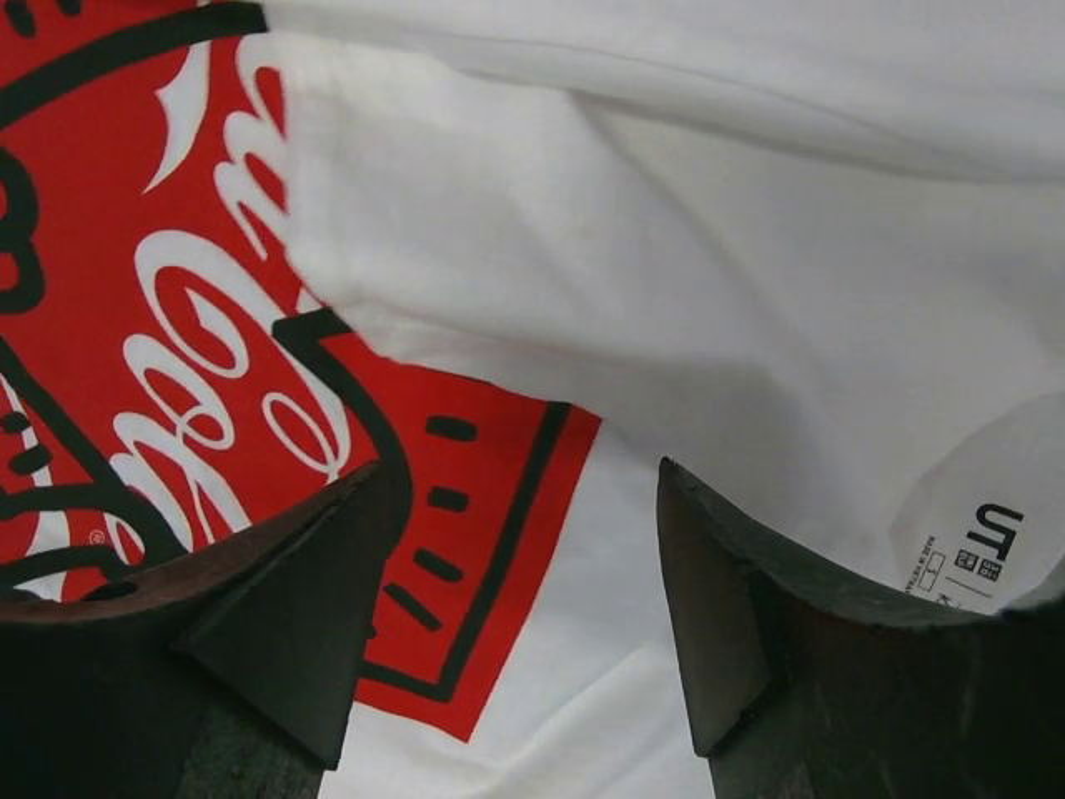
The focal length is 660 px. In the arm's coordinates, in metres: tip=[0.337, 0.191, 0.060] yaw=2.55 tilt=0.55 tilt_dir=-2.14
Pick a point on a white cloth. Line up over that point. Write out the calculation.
White cloth: pixel (801, 290)
Going straight down, the gripper lands at: (530, 412)
Gap right in the image ≈ 0.075 m
Gap up in the image ≈ 0.035 m
Image right, in the arm's axes = (cos(yaw), sin(yaw)) = (cos(2.55), sin(2.55)) = (-0.830, 0.558)
Image up, in the arm's axes = (-sin(yaw), cos(yaw)) = (-0.558, -0.830)
Move = gap right × image right + gap up × image up = 0.075 × (-0.830, 0.558) + 0.035 × (-0.558, -0.830) = (-0.082, 0.013) m
Goal = tip + move = (0.337, 0.191) + (-0.082, 0.013) = (0.255, 0.204) m
Distance to move = √((-0.082)² + 0.013²) = 0.083 m
Lined up to begin with (within 0.02 m)? 0.083 ≥ 0.02, so no
